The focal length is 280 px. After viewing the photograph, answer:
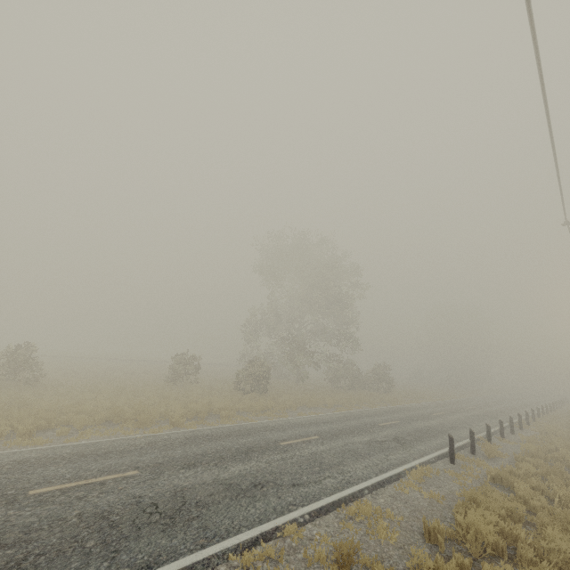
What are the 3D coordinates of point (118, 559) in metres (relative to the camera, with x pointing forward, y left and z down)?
(4.65, 2.73, 4.49)

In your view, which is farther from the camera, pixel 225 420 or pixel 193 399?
pixel 193 399

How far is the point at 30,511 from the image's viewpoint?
18.3 feet

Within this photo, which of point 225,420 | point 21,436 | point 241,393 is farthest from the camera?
point 241,393

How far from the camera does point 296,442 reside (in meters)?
11.4

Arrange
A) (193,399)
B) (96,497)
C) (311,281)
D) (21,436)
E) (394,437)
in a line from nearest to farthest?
(96,497) → (21,436) → (394,437) → (193,399) → (311,281)

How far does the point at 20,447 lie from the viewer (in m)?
9.30

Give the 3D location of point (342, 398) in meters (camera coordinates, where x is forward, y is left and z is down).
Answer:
(25.28, -5.10, 10.07)

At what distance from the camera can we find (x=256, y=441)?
36.4 ft

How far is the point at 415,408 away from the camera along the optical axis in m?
23.2

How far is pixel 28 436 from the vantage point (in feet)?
33.6

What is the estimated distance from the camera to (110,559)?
463cm

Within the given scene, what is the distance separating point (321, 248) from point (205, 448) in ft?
85.8

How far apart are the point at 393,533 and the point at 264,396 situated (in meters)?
17.2

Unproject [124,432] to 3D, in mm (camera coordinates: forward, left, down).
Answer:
(11484, 6478, 5940)

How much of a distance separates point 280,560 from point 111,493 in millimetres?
4075

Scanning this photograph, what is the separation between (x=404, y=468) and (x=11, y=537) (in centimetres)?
1027

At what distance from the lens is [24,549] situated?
4.64 metres

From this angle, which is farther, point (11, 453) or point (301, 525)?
point (11, 453)

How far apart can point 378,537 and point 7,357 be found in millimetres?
23660

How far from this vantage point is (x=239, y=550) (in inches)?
207

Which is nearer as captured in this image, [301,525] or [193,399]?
[301,525]
